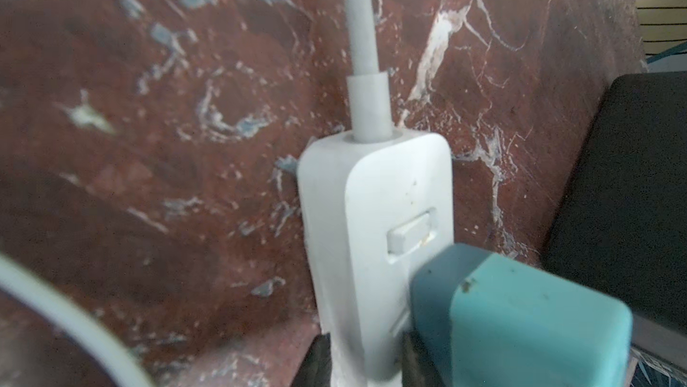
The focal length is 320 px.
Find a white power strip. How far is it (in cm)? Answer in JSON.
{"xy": [367, 226], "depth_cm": 7.8}
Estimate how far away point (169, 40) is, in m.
0.07
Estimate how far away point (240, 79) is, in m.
0.08
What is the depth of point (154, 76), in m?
0.07
